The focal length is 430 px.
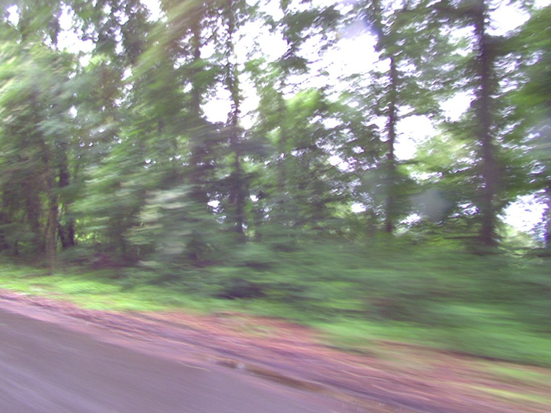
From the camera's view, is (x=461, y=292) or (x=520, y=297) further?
(x=520, y=297)

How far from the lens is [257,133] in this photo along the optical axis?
1199cm

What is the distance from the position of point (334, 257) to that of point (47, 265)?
12.3 metres

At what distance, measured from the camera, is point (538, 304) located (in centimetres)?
764

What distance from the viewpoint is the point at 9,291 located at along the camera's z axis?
32.5ft

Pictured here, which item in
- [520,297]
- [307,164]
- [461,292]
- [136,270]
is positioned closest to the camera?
[461,292]

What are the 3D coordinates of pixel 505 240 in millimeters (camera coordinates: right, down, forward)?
(5683, 840, 11819)

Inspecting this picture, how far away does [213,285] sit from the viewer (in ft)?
33.0

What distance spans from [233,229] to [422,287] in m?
4.44

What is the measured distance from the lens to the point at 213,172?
986 cm

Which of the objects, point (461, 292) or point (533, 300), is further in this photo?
point (533, 300)

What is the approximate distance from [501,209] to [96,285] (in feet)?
32.8

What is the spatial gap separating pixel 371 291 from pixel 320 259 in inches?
41.5

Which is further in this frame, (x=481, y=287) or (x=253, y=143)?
(x=253, y=143)

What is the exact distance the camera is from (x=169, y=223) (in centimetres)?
938

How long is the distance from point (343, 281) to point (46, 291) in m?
7.65

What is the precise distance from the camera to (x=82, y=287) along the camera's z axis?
10553 millimetres

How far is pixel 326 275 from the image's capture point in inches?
317

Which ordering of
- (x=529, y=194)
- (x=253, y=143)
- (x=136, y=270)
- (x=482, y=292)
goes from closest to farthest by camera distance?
(x=482, y=292) < (x=253, y=143) < (x=136, y=270) < (x=529, y=194)

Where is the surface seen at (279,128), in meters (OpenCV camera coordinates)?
(0.10, -2.46, 14.26)

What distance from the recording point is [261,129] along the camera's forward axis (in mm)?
13537

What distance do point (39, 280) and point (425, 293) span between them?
11.0 metres

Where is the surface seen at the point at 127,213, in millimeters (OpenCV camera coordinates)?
(-4036, 193, 11441)
